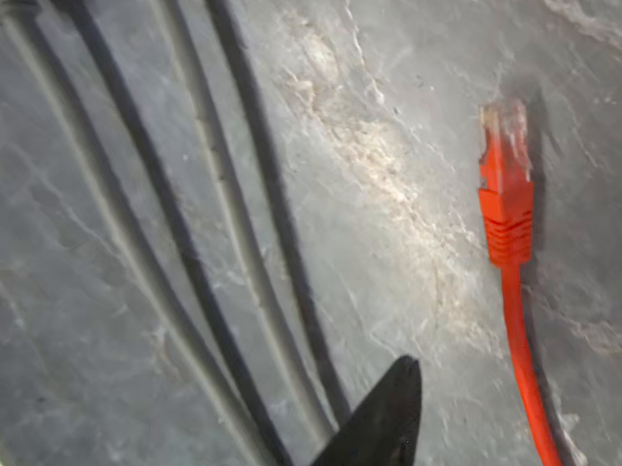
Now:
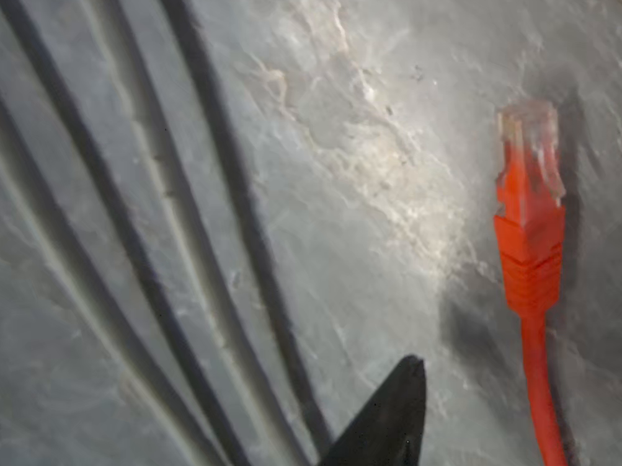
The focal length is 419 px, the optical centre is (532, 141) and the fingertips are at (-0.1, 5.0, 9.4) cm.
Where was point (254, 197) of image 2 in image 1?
[284, 184]
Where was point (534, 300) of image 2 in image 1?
[510, 254]
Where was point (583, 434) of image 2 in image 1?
[554, 376]
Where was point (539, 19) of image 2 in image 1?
[511, 39]
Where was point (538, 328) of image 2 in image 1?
[515, 281]
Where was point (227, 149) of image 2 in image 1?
[263, 145]
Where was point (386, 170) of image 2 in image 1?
[393, 158]
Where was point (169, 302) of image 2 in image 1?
[207, 276]
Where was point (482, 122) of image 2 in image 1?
[469, 118]
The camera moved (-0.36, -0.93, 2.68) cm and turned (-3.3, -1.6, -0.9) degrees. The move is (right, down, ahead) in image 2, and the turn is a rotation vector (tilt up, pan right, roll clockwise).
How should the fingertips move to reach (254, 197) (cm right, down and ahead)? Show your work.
Same point in image 1: (284, 184)
Lens distortion: small
Corrected for the turn = (284, 184) rotated by (3.3, 1.6, 0.9) degrees = (300, 156)
Shift in x = 300 - 254 = 46 px
Pixels from centre = 300 - 532 = -232 px
Depth = (focal length * move right - pixels from centre * move ahead) / shift = (419 * (-0.36) - (-232) * 2.68) / 46 = (-150.84 - (-621.76)) / 46 = 470.92 / 46 = 10.2 cm
Right of the camera = (x - centre x) * depth / focal length = (254 - 532) * 10.2 / 419 = -6.8 cm
Down from the camera = (y - centre y) * depth / focal length = (197 - 141) * 10.2 / 419 = 1.4 cm
Offset = (right, down, depth) - fingertips = (-6.8, 1.4, 10.2) - (-0.1, 5.0, 9.4) = (-6.7, -3.6, 0.8) cm
If I closed now, would that point be between the fingertips? no
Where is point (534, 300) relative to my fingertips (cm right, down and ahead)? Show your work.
Same point in image 1: (510, 254)
Lens distortion: small
Corrected for the turn = (510, 254) rotated by (3.3, 1.6, 0.9) degrees = (520, 228)
Shift in y = 228 - 300 = -72 px
Pixels from centre = 228 - 141 = 87 px
Depth = (focal length * move down - pixels from centre * move ahead) / shift = (419 * (-0.93) - 87 * 2.68) / (-72) = (-389.67 - 233.16) / (-72) = -622.83 / (-72) = 8.7 cm
Right of the camera ~ 0.0 cm
Down from the camera ~ 3.1 cm
Offset = (right, down, depth) - fingertips = (0.0, 3.1, 8.7) - (-0.1, 5.0, 9.4) = (0.1, -1.9, -0.7) cm
If I closed now, would that point be between the fingertips? no
